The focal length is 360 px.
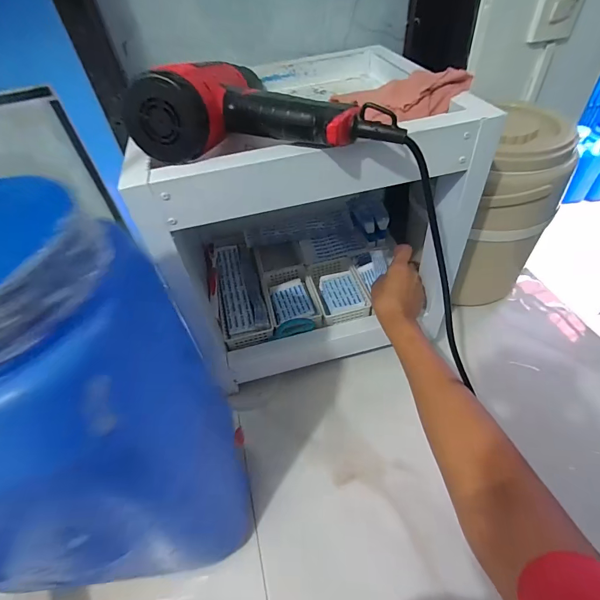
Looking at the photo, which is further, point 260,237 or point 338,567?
point 260,237

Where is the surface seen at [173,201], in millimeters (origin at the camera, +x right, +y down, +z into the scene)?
(-113, -89, 319)

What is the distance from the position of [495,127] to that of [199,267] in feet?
1.58

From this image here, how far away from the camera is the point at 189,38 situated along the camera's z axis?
1.645 feet

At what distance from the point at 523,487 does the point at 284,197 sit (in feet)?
1.06

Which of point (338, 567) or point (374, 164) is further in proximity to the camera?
point (338, 567)

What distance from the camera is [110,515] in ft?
0.84

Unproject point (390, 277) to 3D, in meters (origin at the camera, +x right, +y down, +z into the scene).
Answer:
(0.122, -0.031, 0.479)

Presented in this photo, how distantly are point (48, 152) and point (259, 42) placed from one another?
1.131 feet

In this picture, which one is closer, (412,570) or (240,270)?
(412,570)

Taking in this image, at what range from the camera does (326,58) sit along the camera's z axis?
20.53 inches

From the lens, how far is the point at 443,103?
0.38 meters

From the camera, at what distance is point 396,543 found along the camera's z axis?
423 mm

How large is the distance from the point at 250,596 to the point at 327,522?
4.49 inches

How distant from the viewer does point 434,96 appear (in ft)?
1.24

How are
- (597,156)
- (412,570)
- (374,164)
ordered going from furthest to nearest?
(597,156) → (412,570) → (374,164)

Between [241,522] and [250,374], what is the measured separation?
0.19 m

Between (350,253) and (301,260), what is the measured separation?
0.09 meters

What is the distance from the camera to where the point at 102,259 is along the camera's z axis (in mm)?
190

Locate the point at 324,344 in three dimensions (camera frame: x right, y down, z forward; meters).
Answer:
(0.036, 0.065, 0.521)

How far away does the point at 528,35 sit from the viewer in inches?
20.93

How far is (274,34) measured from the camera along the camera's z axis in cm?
51.2

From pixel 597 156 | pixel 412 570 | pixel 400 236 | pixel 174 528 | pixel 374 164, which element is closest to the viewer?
pixel 174 528
